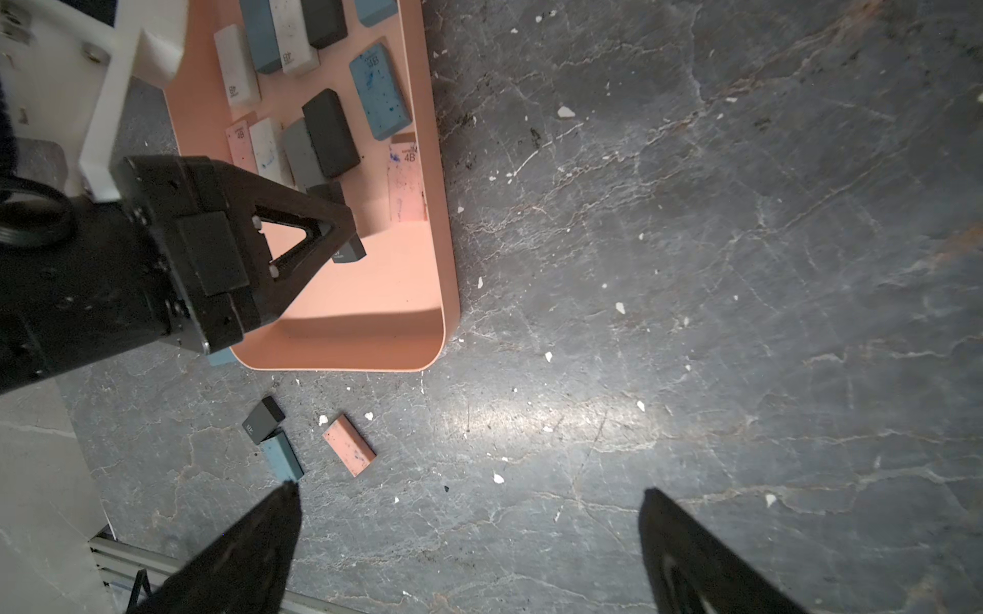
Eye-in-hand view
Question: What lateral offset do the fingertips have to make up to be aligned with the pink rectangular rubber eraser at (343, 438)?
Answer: 111 mm to the left

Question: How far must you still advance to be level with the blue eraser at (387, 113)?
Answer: 179 mm

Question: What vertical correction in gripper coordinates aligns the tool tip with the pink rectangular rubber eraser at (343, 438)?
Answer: 132 mm down

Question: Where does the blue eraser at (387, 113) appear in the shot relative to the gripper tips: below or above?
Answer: above

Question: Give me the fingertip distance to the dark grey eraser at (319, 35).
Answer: 266 mm

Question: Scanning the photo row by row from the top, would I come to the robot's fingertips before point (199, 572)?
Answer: yes

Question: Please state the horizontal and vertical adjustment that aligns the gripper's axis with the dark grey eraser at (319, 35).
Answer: 101 mm to the left, then 135 mm up

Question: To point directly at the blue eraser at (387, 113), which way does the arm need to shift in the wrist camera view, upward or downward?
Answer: up

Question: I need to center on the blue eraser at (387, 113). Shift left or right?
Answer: left

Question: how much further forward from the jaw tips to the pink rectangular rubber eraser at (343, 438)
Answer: 149 mm

